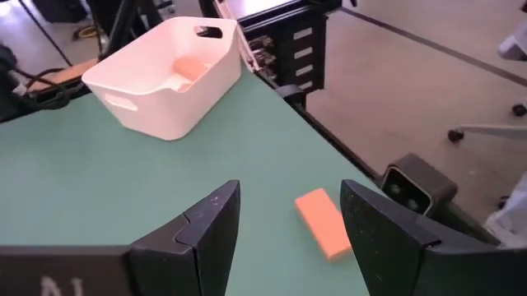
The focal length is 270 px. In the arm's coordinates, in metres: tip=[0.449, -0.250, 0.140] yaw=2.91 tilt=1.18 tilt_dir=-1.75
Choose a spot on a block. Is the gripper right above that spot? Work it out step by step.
Block: pixel (324, 222)
Going straight down, the gripper lands: below the image
Offset right in the image ~ 0.025 m
Offset up in the image ~ 0.060 m
Image right, in the arm's axes = (cos(yaw), sin(yaw)) = (cos(2.91), sin(2.91)) = (-0.973, 0.230)
Image up, in the arm's axes = (-sin(yaw), cos(yaw)) = (-0.230, -0.973)
Move = offset right * image right + offset up * image up = 0.025 * (-0.973, 0.230) + 0.060 * (-0.230, -0.973) = (-0.038, -0.053) m
New position = tip + move = (0.449, -0.250) + (-0.038, -0.053) = (0.411, -0.303) m
Length of the move = sqrt((-0.038)**2 + (-0.053)**2) = 0.065 m
Lined up (within 0.02 m)? 0.065 >= 0.02, so no
